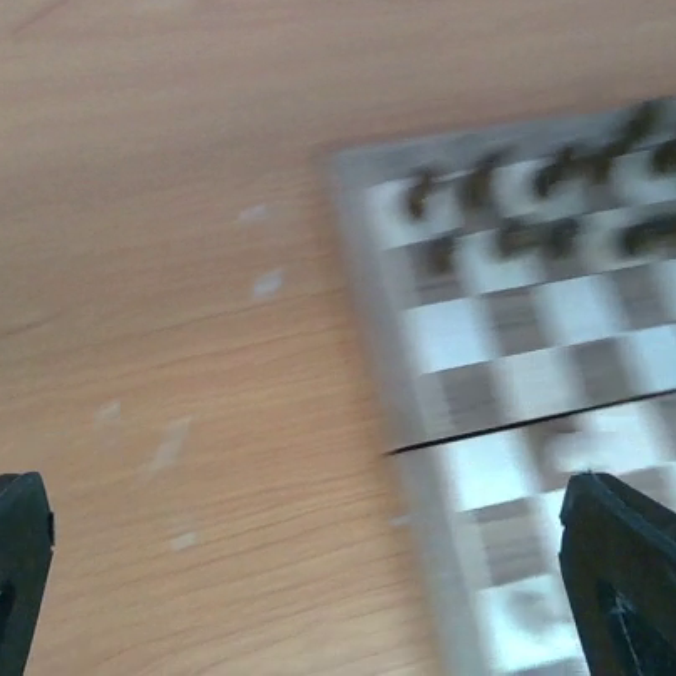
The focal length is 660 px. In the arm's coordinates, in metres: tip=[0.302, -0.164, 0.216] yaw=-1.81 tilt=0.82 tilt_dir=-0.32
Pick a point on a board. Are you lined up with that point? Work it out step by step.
Board: at (517, 362)
Where the gripper would land if it went straight down: (264, 530)
Gap right in the image: about 0.108 m
Gap up in the image: about 0.069 m
Image right, in the arm's axes = (cos(yaw), sin(yaw)) = (cos(-1.81), sin(-1.81)) = (-0.237, -0.972)
Image up, in the arm's axes = (-sin(yaw), cos(yaw)) = (0.972, -0.237)
Move = gap right * image right + gap up * image up = 0.108 * (-0.237, -0.972) + 0.069 * (0.972, -0.237) = (0.041, -0.121) m
Target = tip + move = (0.302, -0.164) + (0.041, -0.121) = (0.343, -0.285) m
Length of the move = sqrt(0.041^2 + (-0.121)^2) = 0.128 m
Lined up (within 0.02 m)? 0.128 >= 0.02, so no
